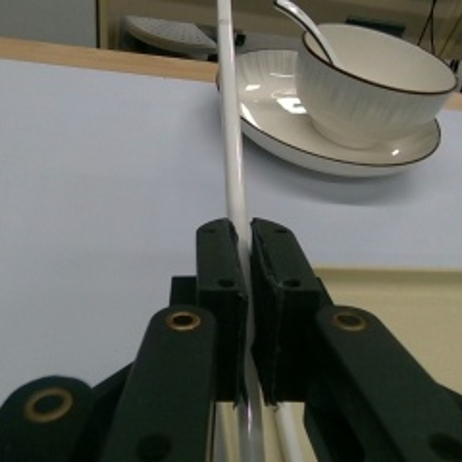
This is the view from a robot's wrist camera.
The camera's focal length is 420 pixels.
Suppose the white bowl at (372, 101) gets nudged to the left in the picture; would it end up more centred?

Yes.

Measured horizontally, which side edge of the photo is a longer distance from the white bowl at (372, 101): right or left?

Left.

